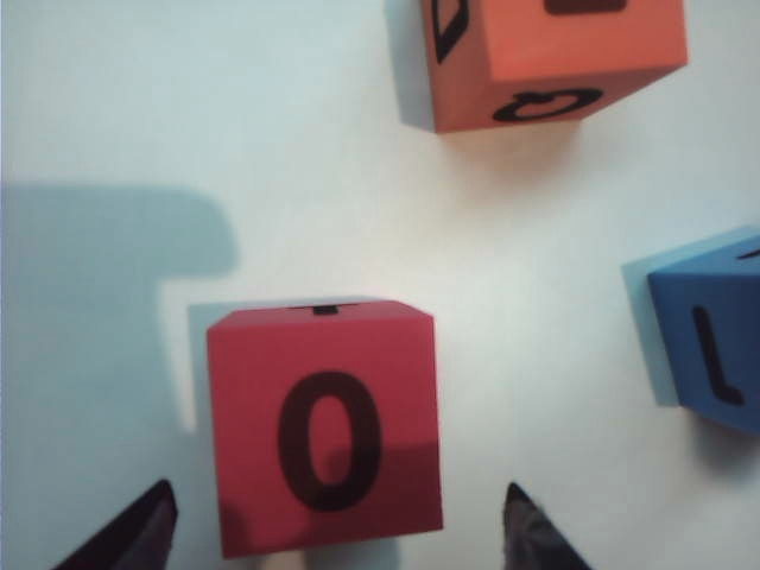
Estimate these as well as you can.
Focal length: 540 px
Trimming a strip off just one side edge, which side, right or left, would you crop to cut out the orange block at 511,62 but keep the blue block at 705,296?
left
Moving the blue block at 705,296 away from the photo's centre by pulling: which side is the puller on, right or left?
right
If this image loads line by line from the bottom up, which of the orange block at 511,62 or the blue block at 705,296 appears on screen first?
the blue block
With the origin at the orange block at 511,62 and x increasing to the left in the image, is the red block at 325,410's x coordinate positive or negative?
positive
Pulling a blind down over this picture from the top, which disappears first: the blue block at 705,296 or the orange block at 511,62?
the orange block
